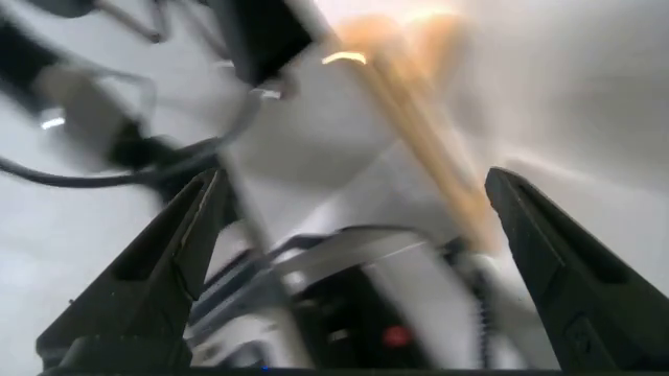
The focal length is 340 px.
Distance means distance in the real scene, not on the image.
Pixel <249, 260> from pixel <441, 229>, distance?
47.1 centimeters

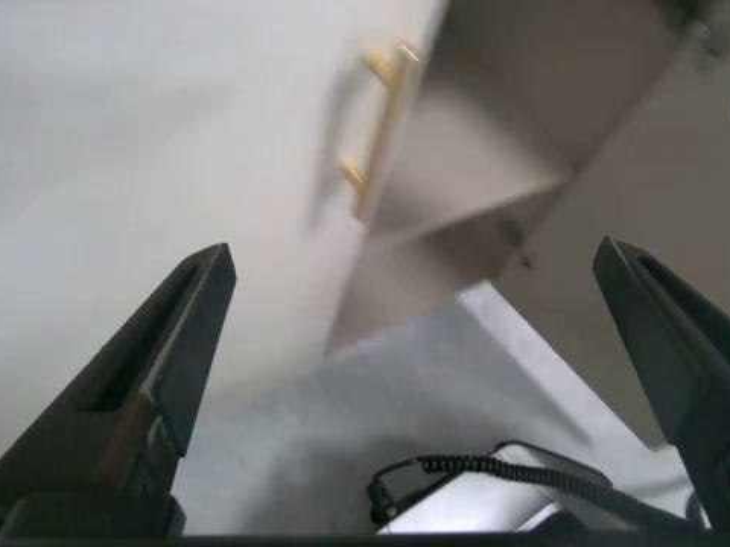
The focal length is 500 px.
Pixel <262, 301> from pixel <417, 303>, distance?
39.0 centimeters

